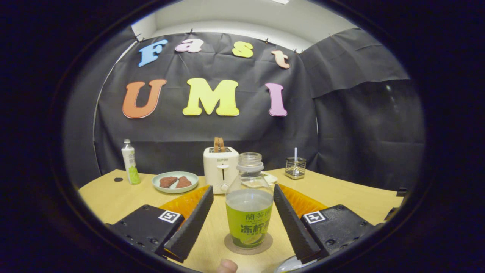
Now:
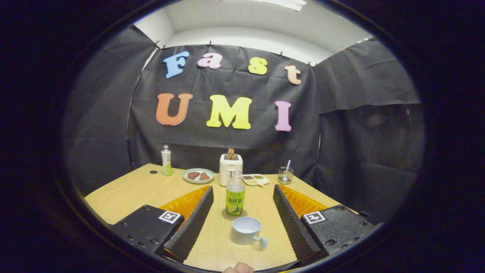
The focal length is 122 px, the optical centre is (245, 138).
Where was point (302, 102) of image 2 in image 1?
[294, 87]
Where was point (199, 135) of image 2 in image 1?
[174, 128]
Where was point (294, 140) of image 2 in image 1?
[290, 127]
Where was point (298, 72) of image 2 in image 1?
[285, 57]
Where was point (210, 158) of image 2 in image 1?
[191, 156]
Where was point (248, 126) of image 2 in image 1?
[237, 112]
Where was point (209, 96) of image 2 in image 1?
[186, 80]
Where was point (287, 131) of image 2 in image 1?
[283, 116]
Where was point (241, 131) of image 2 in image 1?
[229, 118]
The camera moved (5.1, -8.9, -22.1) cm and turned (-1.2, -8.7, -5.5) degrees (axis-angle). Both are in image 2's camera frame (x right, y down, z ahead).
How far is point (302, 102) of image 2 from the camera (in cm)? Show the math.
Match in image 1: (294, 87)
Lens distortion: too large to triangulate
Depth ≈ 104.9 cm
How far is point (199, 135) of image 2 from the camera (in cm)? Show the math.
Match in image 1: (174, 128)
Lens distortion: too large to triangulate
Depth ≈ 86.2 cm
